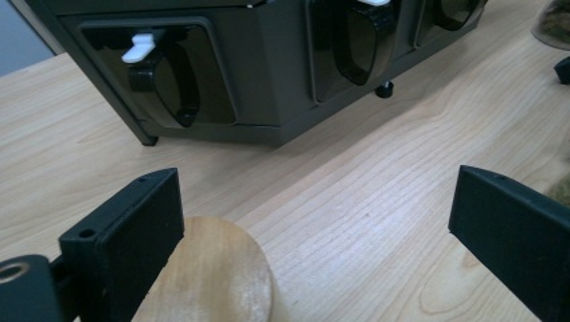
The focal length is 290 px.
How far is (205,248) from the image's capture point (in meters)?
0.125

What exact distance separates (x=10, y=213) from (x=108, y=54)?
0.172m

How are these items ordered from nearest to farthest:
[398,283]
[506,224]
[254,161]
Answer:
[506,224] → [398,283] → [254,161]

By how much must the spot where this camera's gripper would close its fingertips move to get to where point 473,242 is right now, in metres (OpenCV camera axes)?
(0.046, 0.017, -0.028)

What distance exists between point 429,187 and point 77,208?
0.280 m

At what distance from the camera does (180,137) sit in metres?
0.257

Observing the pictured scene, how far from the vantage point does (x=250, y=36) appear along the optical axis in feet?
0.526

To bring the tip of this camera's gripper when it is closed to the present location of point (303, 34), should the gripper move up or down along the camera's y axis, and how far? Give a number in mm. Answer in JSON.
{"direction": "up", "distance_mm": 84}

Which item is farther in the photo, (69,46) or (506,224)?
(69,46)

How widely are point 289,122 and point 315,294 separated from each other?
0.119m

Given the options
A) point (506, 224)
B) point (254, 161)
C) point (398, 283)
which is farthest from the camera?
point (254, 161)

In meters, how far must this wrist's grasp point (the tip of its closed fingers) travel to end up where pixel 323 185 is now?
0.109

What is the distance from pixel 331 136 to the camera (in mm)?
247

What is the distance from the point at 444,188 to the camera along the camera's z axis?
208mm

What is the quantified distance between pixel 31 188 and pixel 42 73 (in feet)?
0.587

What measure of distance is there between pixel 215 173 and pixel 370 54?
5.84 inches

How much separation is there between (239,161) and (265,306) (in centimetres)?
15.3

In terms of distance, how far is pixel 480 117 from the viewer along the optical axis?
0.794 feet

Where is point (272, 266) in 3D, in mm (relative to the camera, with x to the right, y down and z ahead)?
(-8, 68, 188)

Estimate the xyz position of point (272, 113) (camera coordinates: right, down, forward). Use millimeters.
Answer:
(-9, -34, 206)

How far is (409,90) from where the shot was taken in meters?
0.268

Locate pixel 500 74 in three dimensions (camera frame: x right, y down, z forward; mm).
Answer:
(202, -82, 271)

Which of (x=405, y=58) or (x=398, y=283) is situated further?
(x=405, y=58)

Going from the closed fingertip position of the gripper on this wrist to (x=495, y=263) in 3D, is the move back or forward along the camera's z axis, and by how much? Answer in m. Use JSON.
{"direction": "back", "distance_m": 0.035}

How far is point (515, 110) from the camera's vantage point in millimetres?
243

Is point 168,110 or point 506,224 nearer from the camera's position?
point 506,224

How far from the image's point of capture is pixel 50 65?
0.362m
